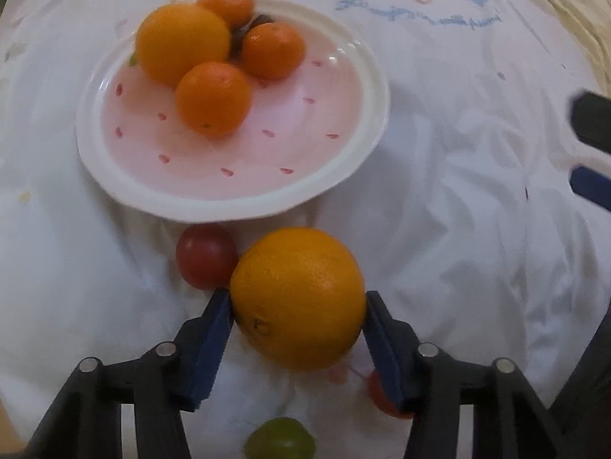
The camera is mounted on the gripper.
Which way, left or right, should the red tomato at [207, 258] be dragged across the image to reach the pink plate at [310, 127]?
right

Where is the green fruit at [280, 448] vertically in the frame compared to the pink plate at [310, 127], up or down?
down

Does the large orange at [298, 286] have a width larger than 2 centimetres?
yes

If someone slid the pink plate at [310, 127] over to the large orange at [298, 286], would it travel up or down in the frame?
down

